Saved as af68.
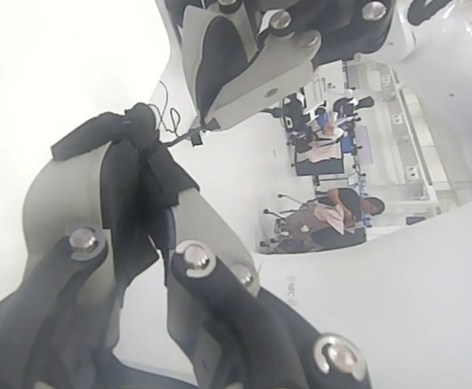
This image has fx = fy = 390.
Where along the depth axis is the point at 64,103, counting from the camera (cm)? 47.7cm
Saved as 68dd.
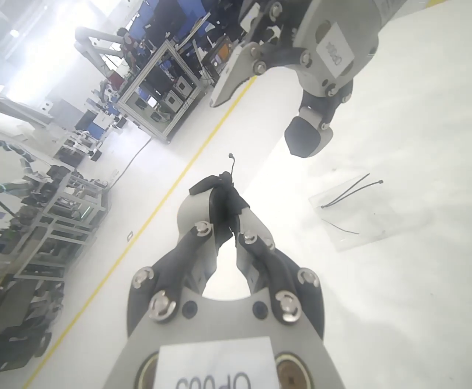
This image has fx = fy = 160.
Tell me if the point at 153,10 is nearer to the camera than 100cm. No
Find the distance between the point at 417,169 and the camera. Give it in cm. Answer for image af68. 537.2cm
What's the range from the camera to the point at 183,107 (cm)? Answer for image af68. 260.1cm
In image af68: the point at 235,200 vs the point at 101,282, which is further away The point at 235,200
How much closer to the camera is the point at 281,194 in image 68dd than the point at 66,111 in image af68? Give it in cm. 7.4cm
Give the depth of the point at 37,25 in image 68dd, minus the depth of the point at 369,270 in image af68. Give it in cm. 380.5cm
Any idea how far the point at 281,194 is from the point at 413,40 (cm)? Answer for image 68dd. 46.8cm
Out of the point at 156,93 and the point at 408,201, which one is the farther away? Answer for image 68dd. The point at 156,93
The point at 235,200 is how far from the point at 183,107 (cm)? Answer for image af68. 130.8cm
